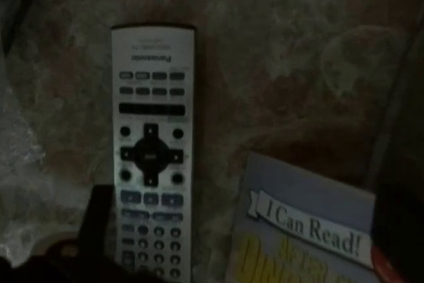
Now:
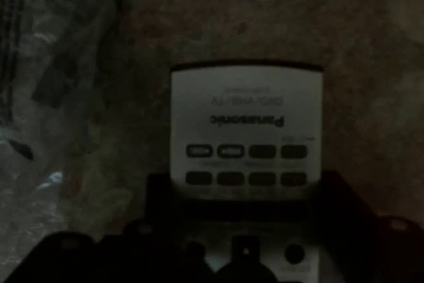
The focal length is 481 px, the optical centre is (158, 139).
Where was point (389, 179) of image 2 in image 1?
[207, 69]
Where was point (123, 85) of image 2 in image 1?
[46, 36]
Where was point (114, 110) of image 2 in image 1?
[44, 53]
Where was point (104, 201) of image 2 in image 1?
[48, 107]
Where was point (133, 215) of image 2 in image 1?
[66, 112]
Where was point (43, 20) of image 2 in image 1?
out of view
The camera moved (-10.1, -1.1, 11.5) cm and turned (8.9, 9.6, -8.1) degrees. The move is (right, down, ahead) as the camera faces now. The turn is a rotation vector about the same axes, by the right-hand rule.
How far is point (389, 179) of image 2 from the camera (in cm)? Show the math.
In image 1: (207, 69)
Lens distortion: small
With the camera's turn undone = (207, 69) rotated by (-8.9, -9.6, 8.1) degrees = (130, 146)
Parallax in x = 130 − 389 = -259 px
Pixels from centre = 130 − 158 = -28 px
Depth = (focal length × move right − pixels from centre × move ahead) ÷ parallax = (481 × (-10.1) − (-28) × 11.5) ÷ (-259) = (-4858.1 − (-322)) ÷ (-259) = -4536.1 ÷ (-259) = 17.5 cm
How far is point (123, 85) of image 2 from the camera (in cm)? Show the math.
In image 1: (46, 36)
Lens distortion: small
With the camera's turn undone = (46, 36) rotated by (-8.9, -9.6, 8.1) degrees = (-28, 88)
Parallax in x = -28 − 123 = -151 px
Pixels from centre = -28 − 158 = -186 px
Depth = (focal length × move right − pixels from centre × move ahead) ÷ parallax = (481 × (-10.1) − (-186) × 11.5) ÷ (-151) = (-4858.1 − (-2139)) ÷ (-151) = -2719.1 ÷ (-151) = 18.0 cm
